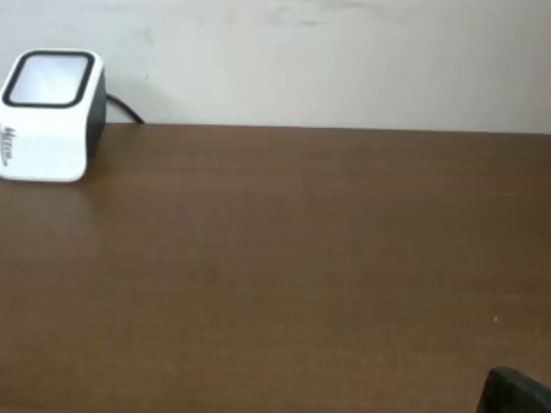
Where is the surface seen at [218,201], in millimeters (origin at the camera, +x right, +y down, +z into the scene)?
(-50, -5, 482)

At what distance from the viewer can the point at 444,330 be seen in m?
0.365

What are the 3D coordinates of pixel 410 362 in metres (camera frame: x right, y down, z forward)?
(0.076, 0.089, 0.338)

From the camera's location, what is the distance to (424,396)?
12.51 inches

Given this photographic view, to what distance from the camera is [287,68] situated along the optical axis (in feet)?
1.976

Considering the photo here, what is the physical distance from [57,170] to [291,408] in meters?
0.303

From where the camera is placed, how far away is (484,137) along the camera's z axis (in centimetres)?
64.1

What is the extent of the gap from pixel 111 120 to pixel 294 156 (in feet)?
0.705

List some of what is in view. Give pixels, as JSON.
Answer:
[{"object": "dark cable", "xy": [126, 108]}]

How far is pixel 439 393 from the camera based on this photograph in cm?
32.1

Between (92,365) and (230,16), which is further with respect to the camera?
(230,16)

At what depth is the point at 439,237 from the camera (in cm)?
45.9

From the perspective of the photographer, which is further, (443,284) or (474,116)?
(474,116)

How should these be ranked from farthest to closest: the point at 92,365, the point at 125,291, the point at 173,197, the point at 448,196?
1. the point at 448,196
2. the point at 173,197
3. the point at 125,291
4. the point at 92,365

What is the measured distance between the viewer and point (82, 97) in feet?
1.589

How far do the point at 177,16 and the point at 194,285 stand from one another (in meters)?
0.313

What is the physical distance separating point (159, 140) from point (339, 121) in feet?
0.667

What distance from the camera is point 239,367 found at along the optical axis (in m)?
0.322
